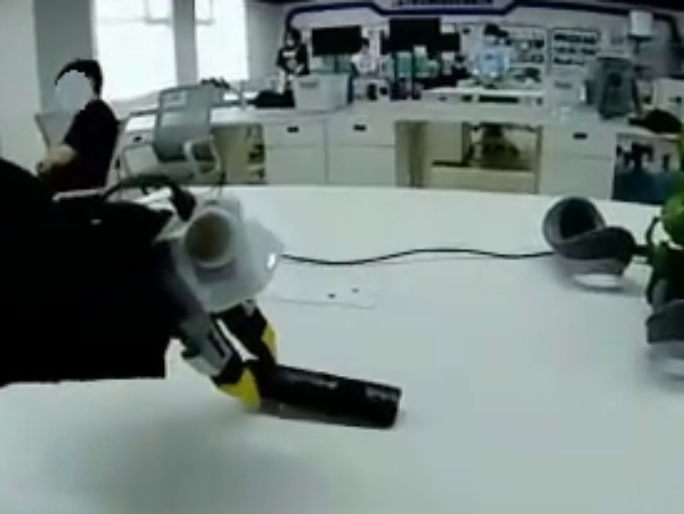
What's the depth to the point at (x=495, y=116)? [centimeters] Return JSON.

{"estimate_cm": 258.4}

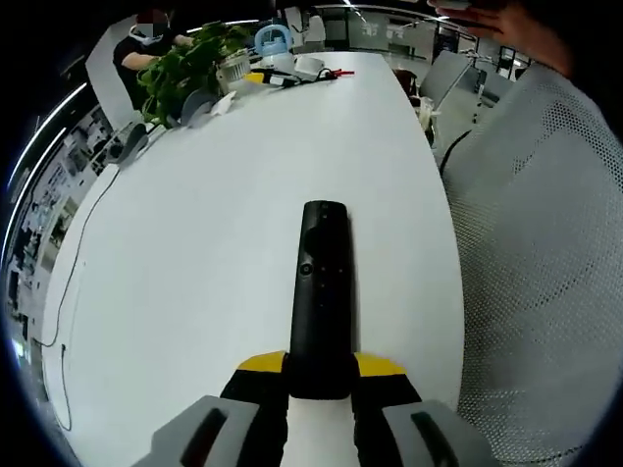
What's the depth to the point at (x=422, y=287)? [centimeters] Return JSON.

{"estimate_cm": 13.7}

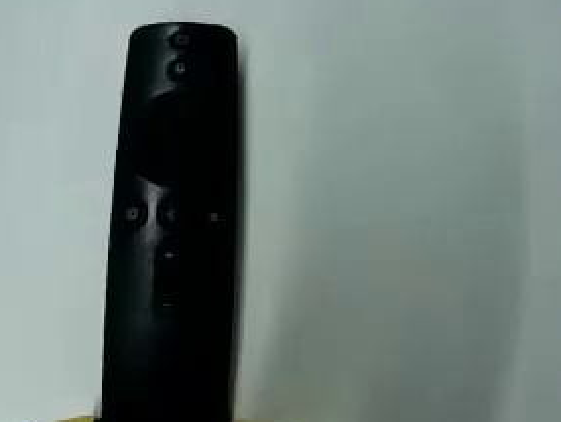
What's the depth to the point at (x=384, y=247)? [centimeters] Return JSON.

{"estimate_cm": 14.2}

